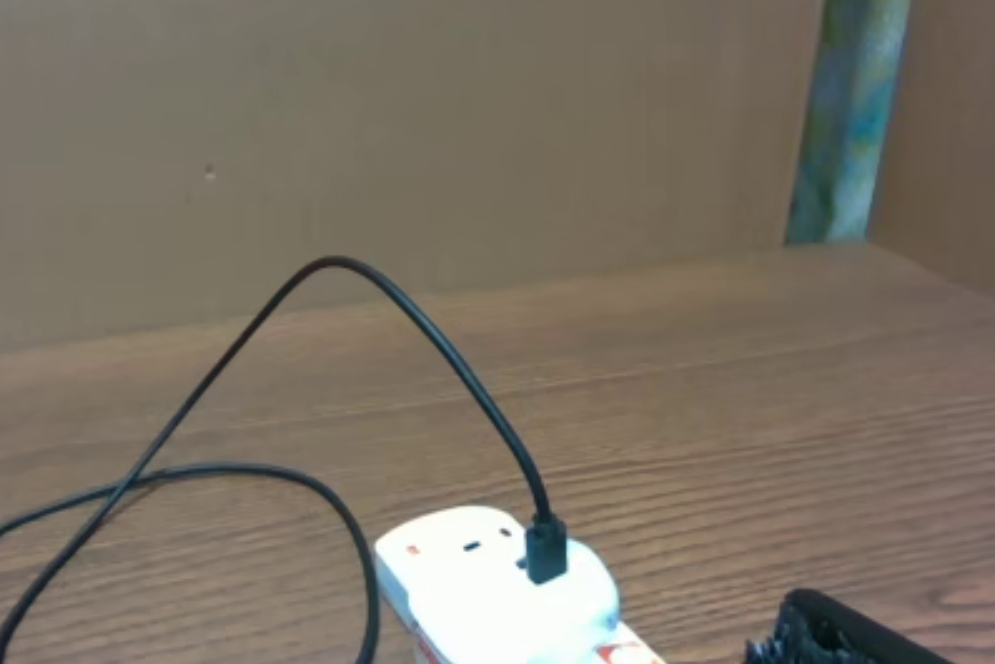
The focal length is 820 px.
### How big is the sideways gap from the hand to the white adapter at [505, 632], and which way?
1.6 inches right.

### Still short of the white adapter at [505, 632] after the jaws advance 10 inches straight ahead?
No.

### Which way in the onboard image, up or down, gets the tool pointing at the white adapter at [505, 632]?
Down.

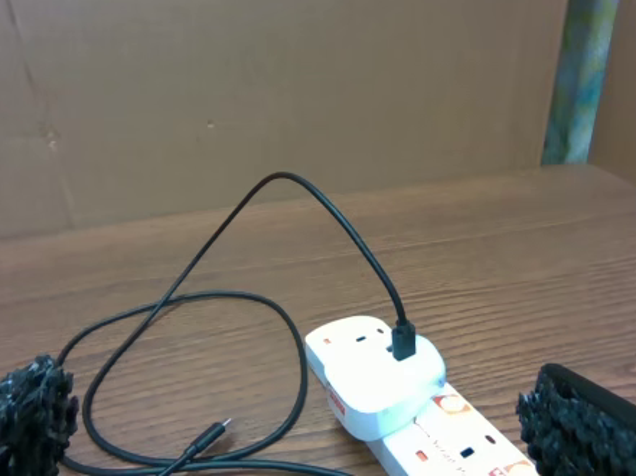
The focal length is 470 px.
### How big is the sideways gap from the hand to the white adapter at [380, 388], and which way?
1.6 inches right.

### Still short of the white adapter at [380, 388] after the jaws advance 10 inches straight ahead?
No.

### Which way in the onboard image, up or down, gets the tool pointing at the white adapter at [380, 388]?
Down.

